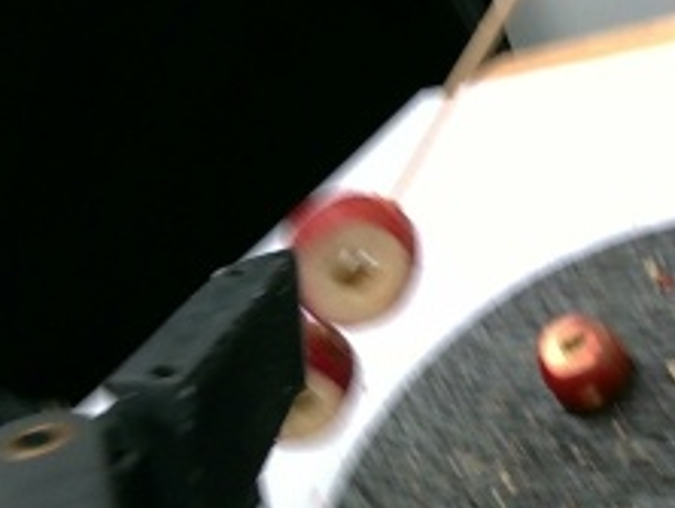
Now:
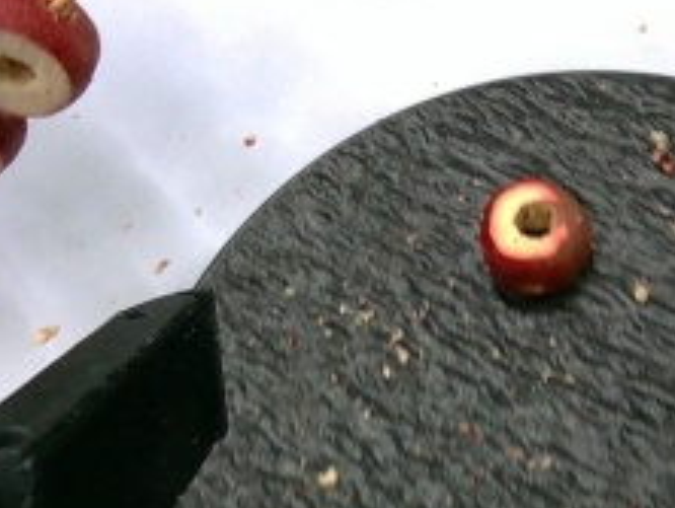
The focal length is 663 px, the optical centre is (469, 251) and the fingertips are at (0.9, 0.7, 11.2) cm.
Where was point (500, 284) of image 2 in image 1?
[567, 404]
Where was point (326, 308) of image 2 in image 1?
[449, 471]
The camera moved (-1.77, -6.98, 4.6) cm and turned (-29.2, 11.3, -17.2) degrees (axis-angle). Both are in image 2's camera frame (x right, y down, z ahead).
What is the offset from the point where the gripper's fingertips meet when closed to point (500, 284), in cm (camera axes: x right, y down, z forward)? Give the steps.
In image 1: (567, 404)
Lens distortion: small
Corrected for the turn = (567, 404) rotated by (29.2, -11.3, 17.2) degrees = (437, 65)
Parallax in y = 65 - 284 = -219 px
Pixels from centre = 65 - 251 = -186 px
Depth = (focal length * move down - pixels from centre * move ahead) / parallax = (663 * (-6.98) - (-186) * 4.6) / (-219) = (-4627.74 - (-855.6)) / (-219) = -3772.14 / (-219) = 17.2 cm
Right of the camera = (x - centre x) * depth / focal length = (500 - 469) * 17.2 / 663 = 0.8 cm
Down from the camera = (y - centre y) * depth / focal length = (284 - 251) * 17.2 / 663 = 0.9 cm
From the fingertips = (right, down, depth) - fingertips = (0.8, 0.9, 17.2) - (0.9, 0.7, 11.2) = (-0.1, 0.2, 6.0) cm
Between the fingers? no
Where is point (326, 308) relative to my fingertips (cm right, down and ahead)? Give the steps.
In image 1: (449, 471)
Lens distortion: small
Corrected for the turn = (449, 471) rotated by (29.2, -11.3, 17.2) degrees = (304, 93)
Parallax in y = 93 - 308 = -215 px
Pixels from centre = 93 - 251 = -158 px
Depth = (focal length * move down - pixels from centre * move ahead) / parallax = (663 * (-6.98) - (-158) * 4.6) / (-215) = (-4627.74 - (-726.8)) / (-215) = -3900.94 / (-215) = 18.1 cm
Right of the camera = (x - centre x) * depth / focal length = (326 - 469) * 18.1 / 663 = -3.9 cm
Down from the camera = (y - centre y) * depth / focal length = (308 - 251) * 18.1 / 663 = 1.6 cm
From the fingertips = (right, down, depth) - fingertips = (-3.9, 1.6, 18.1) - (0.9, 0.7, 11.2) = (-4.8, 0.9, 6.9) cm
Between the fingers? no
